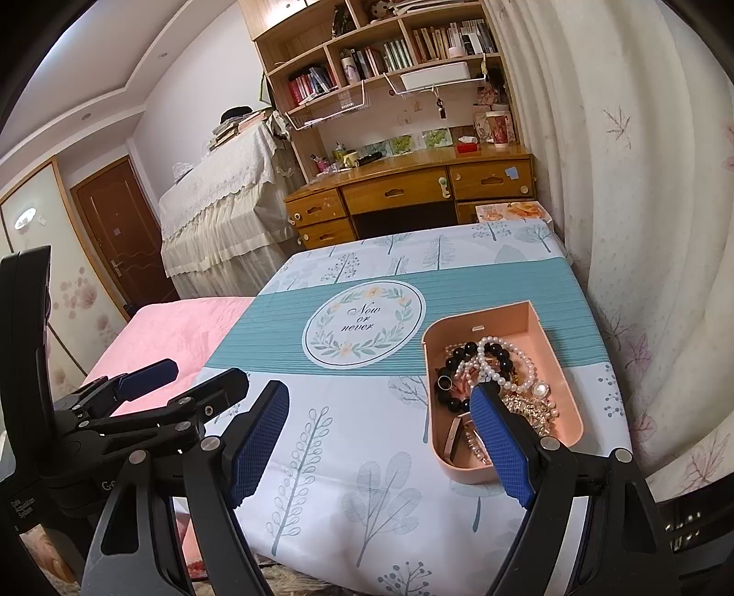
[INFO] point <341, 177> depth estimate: 1.30 m.
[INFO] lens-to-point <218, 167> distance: 1.44 m.
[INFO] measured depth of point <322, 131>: 1.53 m.
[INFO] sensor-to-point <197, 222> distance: 1.63 m.
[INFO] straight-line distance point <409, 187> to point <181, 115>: 2.25 m.
